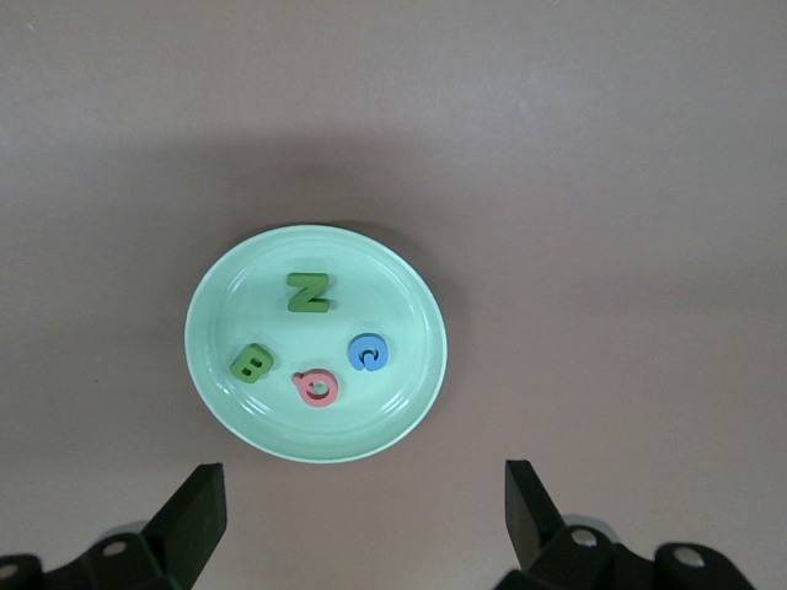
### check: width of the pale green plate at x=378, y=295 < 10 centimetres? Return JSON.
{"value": false}

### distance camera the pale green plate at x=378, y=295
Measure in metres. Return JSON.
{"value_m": 0.370}

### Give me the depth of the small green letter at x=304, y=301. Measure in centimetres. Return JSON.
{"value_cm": 36.5}

